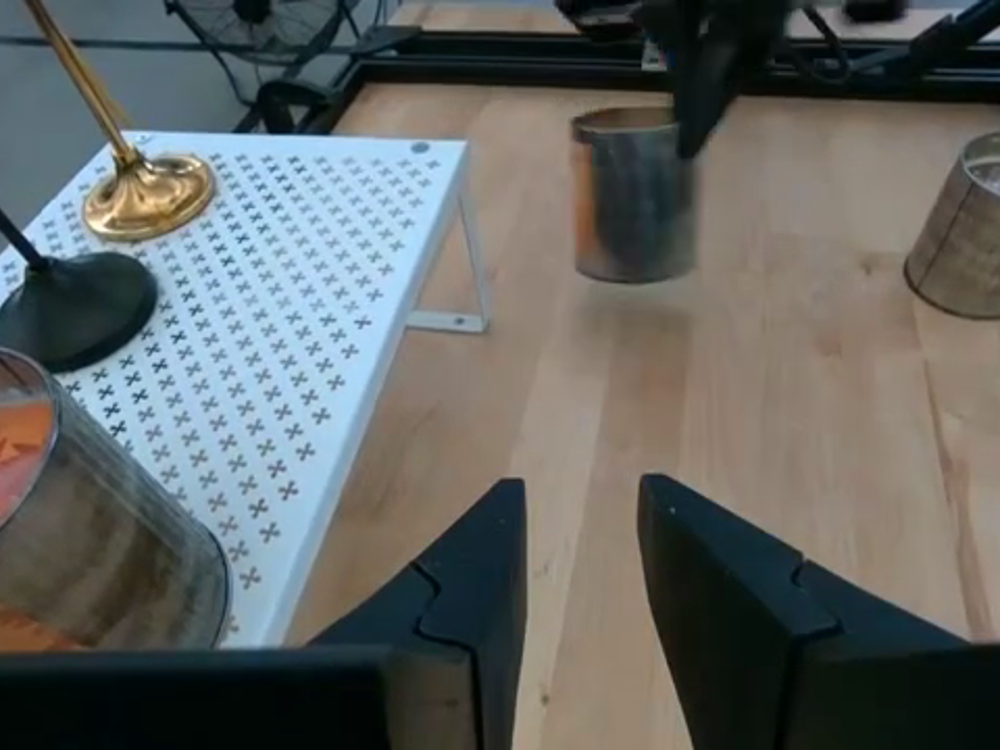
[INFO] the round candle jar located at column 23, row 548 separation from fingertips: 4.5 in
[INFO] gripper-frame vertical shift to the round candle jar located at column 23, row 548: down 0.9 in
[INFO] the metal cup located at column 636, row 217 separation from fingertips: 12.3 in
